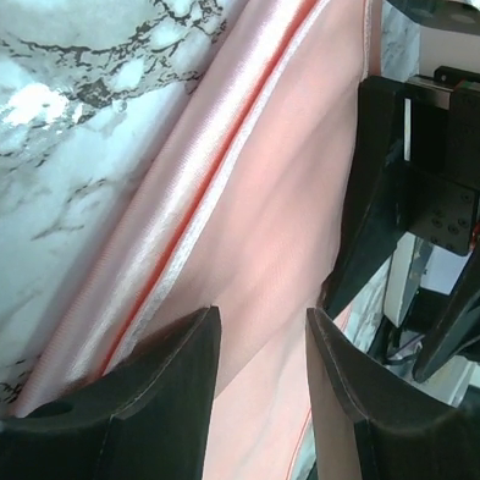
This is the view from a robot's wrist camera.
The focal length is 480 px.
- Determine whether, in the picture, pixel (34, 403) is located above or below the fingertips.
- Pixel (34, 403) appears below the fingertips in the picture.
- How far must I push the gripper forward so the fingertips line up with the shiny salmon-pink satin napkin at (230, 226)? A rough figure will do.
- 2 centimeters along the approach axis.
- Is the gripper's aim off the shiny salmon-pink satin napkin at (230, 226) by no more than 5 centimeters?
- yep
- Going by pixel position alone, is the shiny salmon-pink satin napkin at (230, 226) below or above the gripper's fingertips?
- In the picture, the shiny salmon-pink satin napkin at (230, 226) is above the gripper's fingertips.
